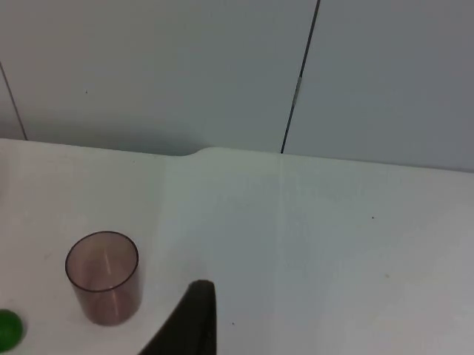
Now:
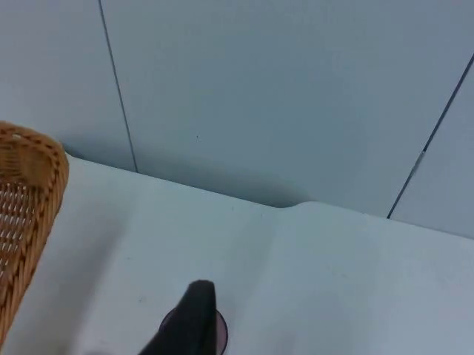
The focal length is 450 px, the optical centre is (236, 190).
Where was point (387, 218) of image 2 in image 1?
[281, 153]
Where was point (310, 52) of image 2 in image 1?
out of view
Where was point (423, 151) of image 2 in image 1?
[300, 77]
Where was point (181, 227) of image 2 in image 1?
[79, 182]
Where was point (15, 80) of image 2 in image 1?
out of view
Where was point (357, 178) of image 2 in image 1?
[247, 115]
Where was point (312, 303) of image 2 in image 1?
[219, 233]
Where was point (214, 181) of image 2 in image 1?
[110, 139]
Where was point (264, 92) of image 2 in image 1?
[146, 29]
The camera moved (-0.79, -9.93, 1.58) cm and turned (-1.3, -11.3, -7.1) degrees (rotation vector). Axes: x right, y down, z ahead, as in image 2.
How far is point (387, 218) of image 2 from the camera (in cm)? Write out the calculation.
Same point in image 1: (281, 153)
Lens distortion: small
Without the rotation = (281, 153) rotated by (1.3, 11.3, 7.1) degrees = (379, 153)
Parallax in y = 153 - 218 = -65 px
Pixels from centre = 153 - 190 = -37 px
Depth = (focal length * move down - pixels from centre * move ahead) / parallax = (450 * (-9.93) - (-37) * 1.58) / (-65) = (-4468.5 - (-58.46)) / (-65) = -4410.04 / (-65) = 67.8 cm
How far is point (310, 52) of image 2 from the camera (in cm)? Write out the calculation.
Same point in image 1: out of view, so can't triangulate
Depth by eye: about 49.6 cm
